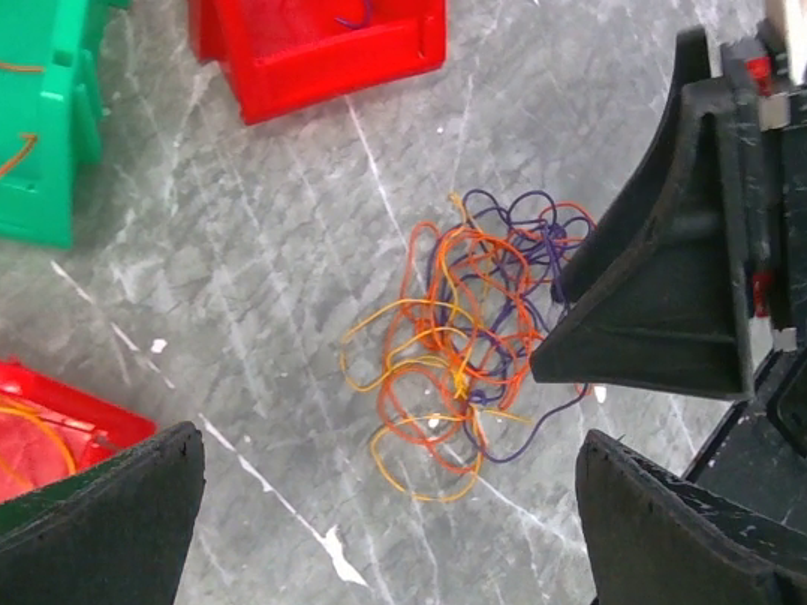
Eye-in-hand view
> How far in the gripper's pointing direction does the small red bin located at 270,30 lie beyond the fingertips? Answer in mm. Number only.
285
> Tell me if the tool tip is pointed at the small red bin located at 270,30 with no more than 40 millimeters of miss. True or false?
False
